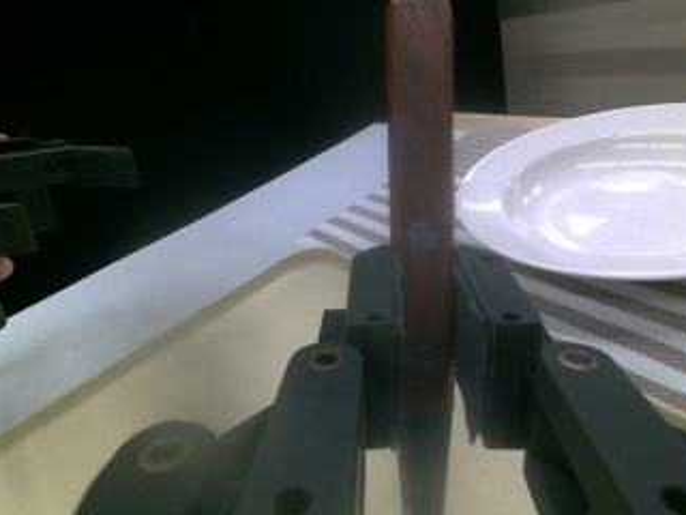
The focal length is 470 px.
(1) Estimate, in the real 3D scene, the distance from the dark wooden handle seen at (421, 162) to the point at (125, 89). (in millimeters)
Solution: 756 mm.
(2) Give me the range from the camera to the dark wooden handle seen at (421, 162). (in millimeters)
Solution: 87 mm.
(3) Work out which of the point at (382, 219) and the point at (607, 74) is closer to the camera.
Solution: The point at (382, 219).
